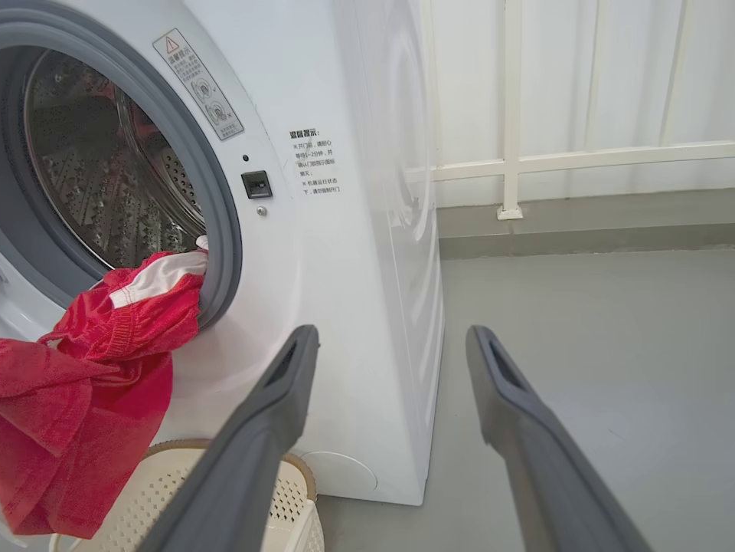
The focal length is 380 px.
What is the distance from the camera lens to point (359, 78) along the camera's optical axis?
25.5 cm

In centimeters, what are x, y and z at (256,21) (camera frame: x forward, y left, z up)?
(22.6, 6.9, 15.6)

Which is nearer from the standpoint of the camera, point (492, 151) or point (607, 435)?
point (607, 435)

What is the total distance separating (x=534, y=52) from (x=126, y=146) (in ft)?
2.99

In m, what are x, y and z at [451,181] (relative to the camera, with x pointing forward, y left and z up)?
(1.088, -0.243, 0.279)

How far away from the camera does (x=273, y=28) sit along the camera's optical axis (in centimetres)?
22.6

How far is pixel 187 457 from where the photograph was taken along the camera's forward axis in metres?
0.50

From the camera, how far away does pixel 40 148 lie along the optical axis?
0.44 m

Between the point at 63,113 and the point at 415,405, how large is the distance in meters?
0.58

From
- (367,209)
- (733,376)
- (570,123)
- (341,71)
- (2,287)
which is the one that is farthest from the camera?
(570,123)

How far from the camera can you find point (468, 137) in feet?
3.27

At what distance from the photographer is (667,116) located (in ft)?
2.87

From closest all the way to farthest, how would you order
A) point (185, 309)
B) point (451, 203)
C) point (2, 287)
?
point (185, 309), point (2, 287), point (451, 203)

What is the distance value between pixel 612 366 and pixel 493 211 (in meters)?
0.59

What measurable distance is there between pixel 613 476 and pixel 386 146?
19.91 inches

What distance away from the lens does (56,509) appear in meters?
0.28

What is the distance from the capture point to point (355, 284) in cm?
31.0

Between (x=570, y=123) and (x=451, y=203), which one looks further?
(x=451, y=203)

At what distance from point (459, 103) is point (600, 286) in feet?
1.87

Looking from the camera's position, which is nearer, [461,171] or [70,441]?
[70,441]

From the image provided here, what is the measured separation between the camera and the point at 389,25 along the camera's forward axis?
0.33 metres

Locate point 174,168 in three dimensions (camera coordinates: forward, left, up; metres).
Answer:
(0.669, 0.346, 0.193)

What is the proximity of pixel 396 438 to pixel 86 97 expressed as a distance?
2.020 ft
